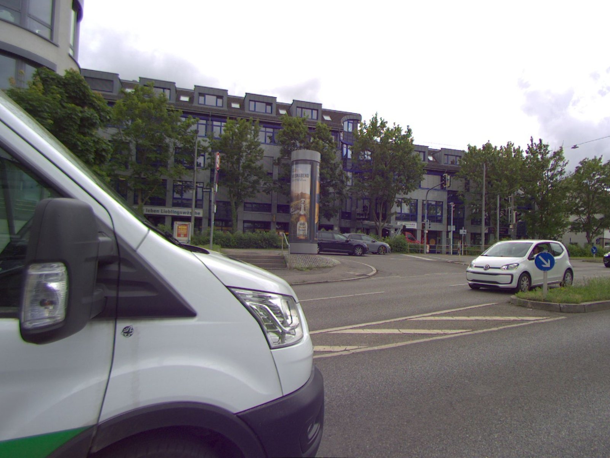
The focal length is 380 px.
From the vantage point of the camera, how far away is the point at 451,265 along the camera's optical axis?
1894 centimetres

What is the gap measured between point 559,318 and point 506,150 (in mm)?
45313

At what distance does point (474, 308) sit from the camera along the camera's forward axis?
24.3 feet

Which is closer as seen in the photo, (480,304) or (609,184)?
(480,304)

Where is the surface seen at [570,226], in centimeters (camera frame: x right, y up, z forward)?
(3564, 33, 4963)

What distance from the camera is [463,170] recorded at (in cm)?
4533

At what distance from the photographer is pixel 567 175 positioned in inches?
1942

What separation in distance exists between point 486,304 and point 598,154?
186 feet

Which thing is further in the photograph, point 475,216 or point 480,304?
point 475,216

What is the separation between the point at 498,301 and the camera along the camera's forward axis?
822cm

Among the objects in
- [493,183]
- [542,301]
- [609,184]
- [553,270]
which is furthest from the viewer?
[609,184]

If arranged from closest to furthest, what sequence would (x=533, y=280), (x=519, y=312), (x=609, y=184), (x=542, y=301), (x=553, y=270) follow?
1. (x=519, y=312)
2. (x=542, y=301)
3. (x=533, y=280)
4. (x=553, y=270)
5. (x=609, y=184)

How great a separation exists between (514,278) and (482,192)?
37.9 metres

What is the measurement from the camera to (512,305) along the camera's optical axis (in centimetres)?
771

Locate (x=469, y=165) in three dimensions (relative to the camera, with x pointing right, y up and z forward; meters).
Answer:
(19.77, 7.35, 44.69)

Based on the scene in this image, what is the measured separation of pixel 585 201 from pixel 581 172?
4.97 meters

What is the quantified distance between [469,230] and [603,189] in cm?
1821

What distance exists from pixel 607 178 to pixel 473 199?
18.7 metres

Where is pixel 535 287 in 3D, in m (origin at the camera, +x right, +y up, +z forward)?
(5.28, -1.28, 8.45)

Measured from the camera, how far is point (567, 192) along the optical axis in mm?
49925

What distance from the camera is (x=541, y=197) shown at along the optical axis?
152 ft

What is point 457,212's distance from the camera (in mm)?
51798

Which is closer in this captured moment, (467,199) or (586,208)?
(467,199)
